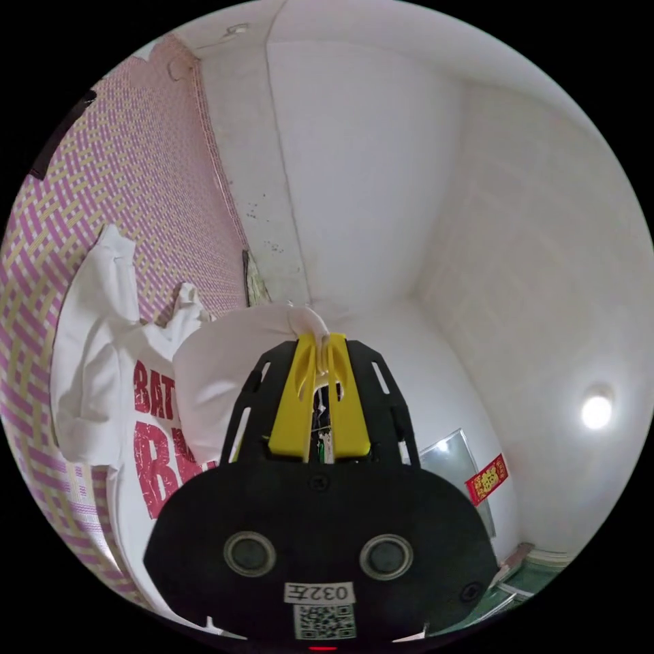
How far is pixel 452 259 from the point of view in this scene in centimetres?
200.0

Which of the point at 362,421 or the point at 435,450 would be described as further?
the point at 435,450

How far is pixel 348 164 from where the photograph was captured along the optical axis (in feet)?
3.96

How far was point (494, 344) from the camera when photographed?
1735 mm

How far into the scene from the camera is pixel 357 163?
1207mm

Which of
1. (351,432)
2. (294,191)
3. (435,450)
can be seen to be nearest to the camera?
(351,432)

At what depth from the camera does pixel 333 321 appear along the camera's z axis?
8.935 feet

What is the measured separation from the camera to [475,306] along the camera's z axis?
6.197 feet

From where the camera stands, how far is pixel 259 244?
1554 mm

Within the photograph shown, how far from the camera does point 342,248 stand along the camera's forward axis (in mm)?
1869

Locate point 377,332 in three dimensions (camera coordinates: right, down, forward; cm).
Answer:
(66.9, -2.8, 262.2)

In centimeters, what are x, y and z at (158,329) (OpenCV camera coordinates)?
(-40.2, -1.1, 34.6)

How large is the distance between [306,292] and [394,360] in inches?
55.49

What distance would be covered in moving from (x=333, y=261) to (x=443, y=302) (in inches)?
64.80

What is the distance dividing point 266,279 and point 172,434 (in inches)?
71.16

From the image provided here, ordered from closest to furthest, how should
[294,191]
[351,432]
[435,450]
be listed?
[351,432], [294,191], [435,450]

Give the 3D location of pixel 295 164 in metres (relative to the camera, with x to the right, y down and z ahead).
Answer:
(-0.256, -1.290, 1.109)

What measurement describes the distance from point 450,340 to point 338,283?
180.5 centimetres

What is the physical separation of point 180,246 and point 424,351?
2707 mm

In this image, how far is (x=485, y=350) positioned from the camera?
1891 millimetres

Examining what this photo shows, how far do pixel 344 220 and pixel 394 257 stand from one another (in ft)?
2.83

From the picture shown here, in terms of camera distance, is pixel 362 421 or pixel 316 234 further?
pixel 316 234

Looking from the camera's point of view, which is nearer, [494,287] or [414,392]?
[494,287]
